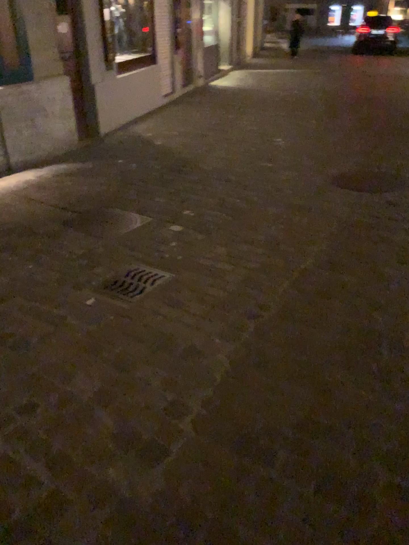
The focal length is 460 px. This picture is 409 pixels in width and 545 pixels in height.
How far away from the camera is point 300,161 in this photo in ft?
16.4

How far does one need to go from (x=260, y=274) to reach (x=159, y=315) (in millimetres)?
702

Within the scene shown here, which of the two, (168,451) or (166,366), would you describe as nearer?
(168,451)

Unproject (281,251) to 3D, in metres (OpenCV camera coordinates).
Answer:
(0.51, -0.10, 3.02)

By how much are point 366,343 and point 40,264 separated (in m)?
1.98

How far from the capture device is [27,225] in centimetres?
341

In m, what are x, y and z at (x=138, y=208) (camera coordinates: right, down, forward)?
(-0.54, -0.48, 3.75)

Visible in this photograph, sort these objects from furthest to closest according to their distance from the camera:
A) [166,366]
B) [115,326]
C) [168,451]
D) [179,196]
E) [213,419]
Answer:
[179,196]
[115,326]
[166,366]
[213,419]
[168,451]

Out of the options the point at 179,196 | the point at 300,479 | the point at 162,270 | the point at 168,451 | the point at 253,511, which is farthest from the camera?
the point at 179,196

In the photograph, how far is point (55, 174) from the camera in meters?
4.49

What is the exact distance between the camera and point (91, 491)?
1.44m

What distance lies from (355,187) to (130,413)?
10.6ft

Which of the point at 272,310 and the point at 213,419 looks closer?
the point at 213,419

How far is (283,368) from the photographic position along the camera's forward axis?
198cm

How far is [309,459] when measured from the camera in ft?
5.08

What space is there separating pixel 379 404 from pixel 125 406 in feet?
3.23

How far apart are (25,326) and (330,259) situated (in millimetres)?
1826

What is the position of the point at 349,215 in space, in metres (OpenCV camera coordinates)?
(1.14, -0.41, 3.58)

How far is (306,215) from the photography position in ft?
11.8

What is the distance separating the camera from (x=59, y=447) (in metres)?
1.60

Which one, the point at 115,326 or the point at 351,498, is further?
the point at 115,326

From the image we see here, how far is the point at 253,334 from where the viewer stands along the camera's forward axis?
2199 mm

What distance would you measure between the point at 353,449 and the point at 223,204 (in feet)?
8.43
